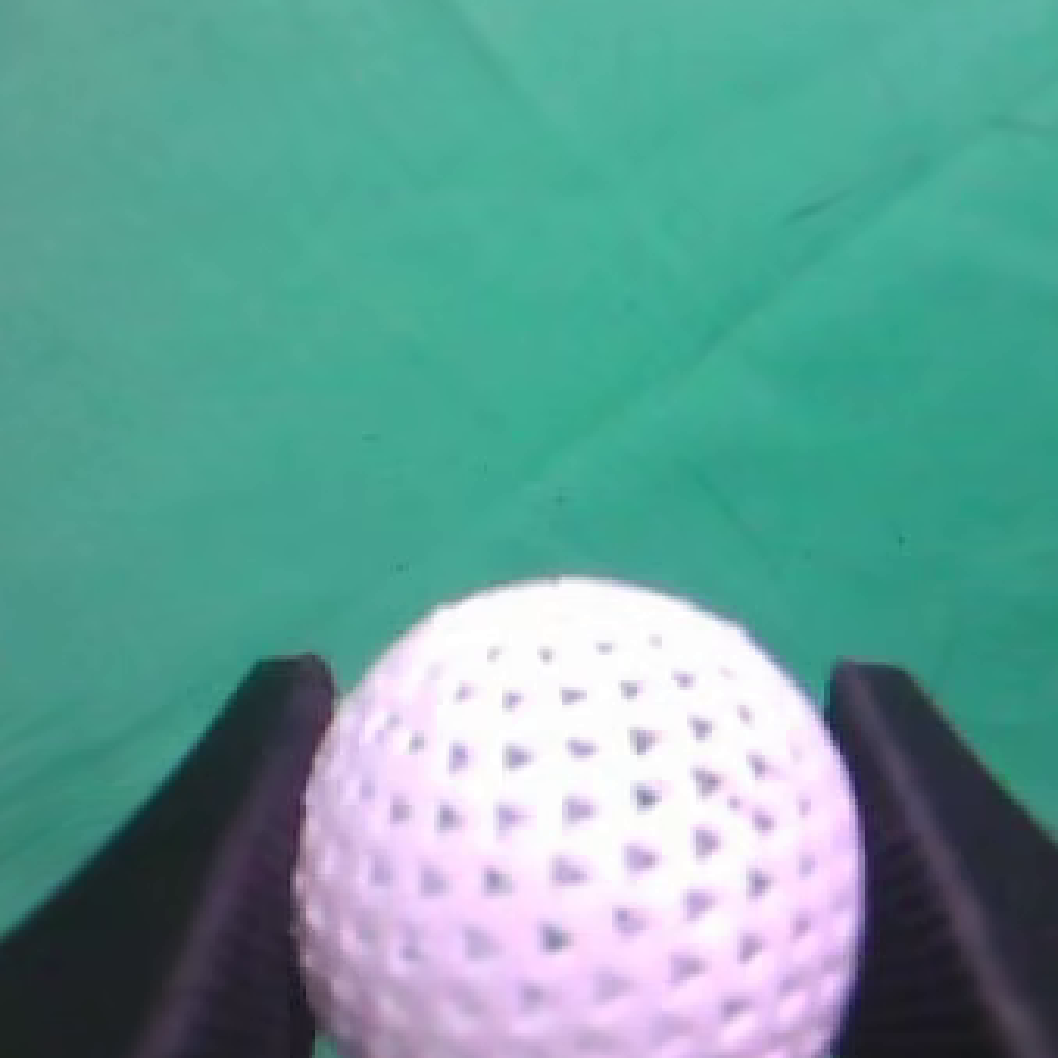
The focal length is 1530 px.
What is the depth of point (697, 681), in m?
0.101
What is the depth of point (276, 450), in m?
0.318
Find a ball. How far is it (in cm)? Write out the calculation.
Pixel: (578, 850)
Edge pixels: (298, 878), (862, 878)
Span in the image = 862 - 298 = 564 px
True span: about 3.6 cm
Depth = focal length * true span / span in the image = 1530 * 3.6 / 564 = 9.8 cm
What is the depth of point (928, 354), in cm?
32.0
